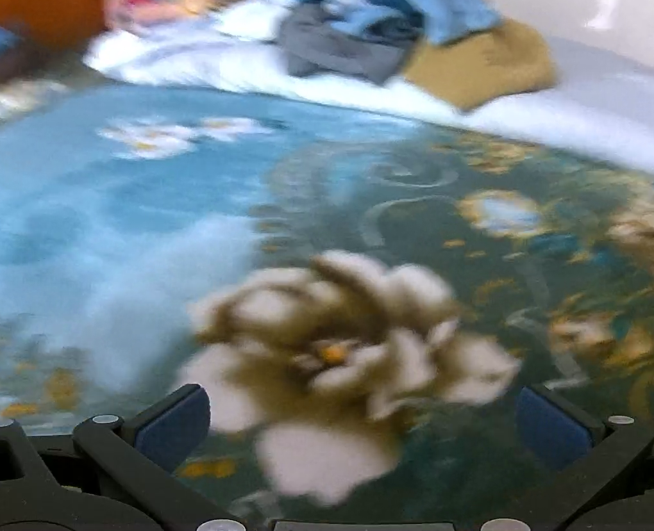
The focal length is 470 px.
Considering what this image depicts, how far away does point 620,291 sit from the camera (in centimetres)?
27.4

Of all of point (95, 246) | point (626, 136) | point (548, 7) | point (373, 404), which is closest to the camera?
point (373, 404)

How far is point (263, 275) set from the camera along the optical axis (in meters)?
0.30

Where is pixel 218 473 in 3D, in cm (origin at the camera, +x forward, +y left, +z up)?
(18.6, 4.7, -8.7)

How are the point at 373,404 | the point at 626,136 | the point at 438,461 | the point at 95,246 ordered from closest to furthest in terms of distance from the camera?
the point at 438,461, the point at 373,404, the point at 95,246, the point at 626,136

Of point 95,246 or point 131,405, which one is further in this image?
point 95,246

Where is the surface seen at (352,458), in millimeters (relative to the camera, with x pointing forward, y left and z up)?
(191, -10, -81)

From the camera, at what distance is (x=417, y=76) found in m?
0.53

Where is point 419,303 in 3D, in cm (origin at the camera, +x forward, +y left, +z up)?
(27.5, -5.3, -2.2)

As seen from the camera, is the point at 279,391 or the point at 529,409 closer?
the point at 529,409

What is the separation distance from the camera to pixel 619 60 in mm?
863

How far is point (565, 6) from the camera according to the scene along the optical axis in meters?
1.31

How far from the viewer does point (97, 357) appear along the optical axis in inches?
9.61

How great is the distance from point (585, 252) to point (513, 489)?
8.29 inches

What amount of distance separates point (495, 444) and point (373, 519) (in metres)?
0.06

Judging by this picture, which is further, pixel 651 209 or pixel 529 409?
pixel 651 209

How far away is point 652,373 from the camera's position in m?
0.21

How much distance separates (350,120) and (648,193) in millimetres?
343

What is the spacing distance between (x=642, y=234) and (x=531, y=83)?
0.23 meters

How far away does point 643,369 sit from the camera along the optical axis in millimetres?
215

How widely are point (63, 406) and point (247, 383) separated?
0.323ft

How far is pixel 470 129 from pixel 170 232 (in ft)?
1.17

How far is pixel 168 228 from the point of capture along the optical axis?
0.35 meters
